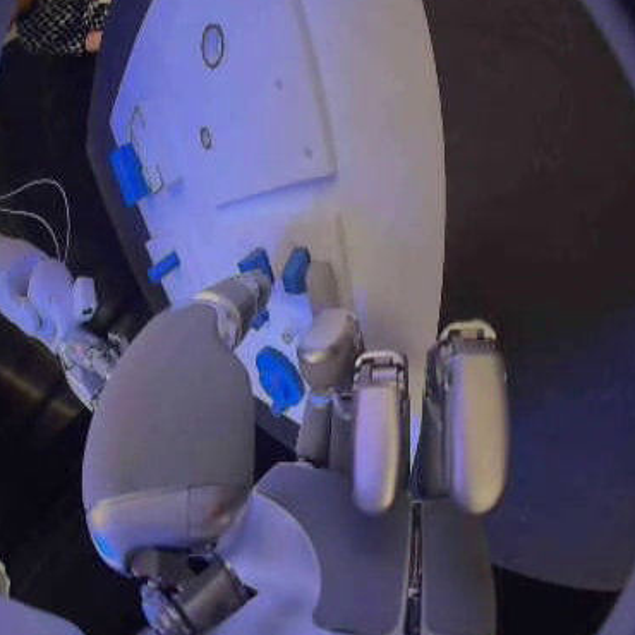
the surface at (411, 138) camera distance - 8.1 centimeters
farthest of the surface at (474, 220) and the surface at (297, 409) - The surface at (297, 409)
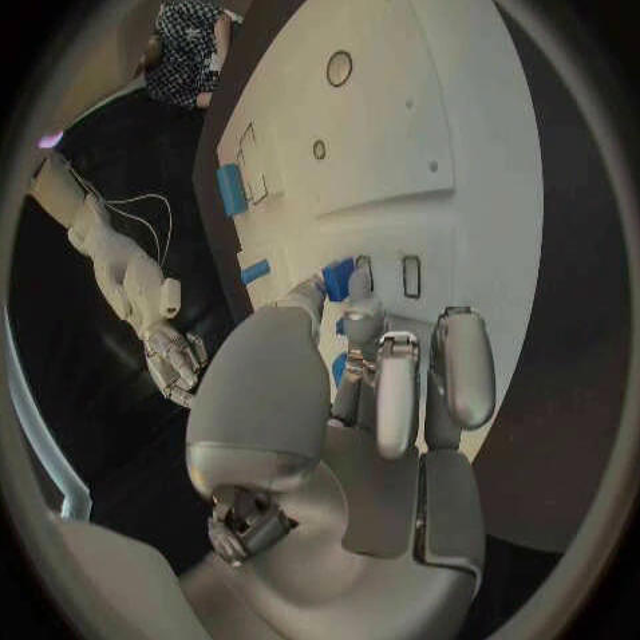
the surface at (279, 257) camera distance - 21.2 centimeters
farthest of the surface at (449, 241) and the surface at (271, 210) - The surface at (271, 210)
